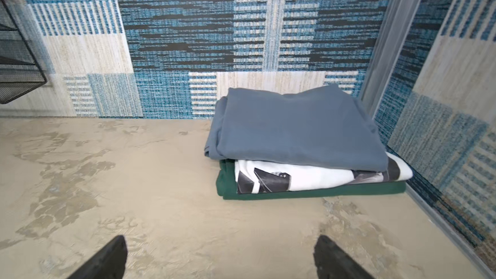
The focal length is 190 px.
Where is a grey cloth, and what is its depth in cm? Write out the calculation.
Position in the image: (314, 127)
Edges: (214, 116), (377, 129)
Span in the image = sqrt((377 - 214)**2 + (129 - 116)**2) = 164 px
True span ~ 24.0 cm
Distance = focal length * true span / span in the image = 190 * 24.0 / 164 = 27.8 cm
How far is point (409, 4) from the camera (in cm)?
35.0
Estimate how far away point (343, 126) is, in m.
0.278
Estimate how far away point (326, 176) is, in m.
0.252
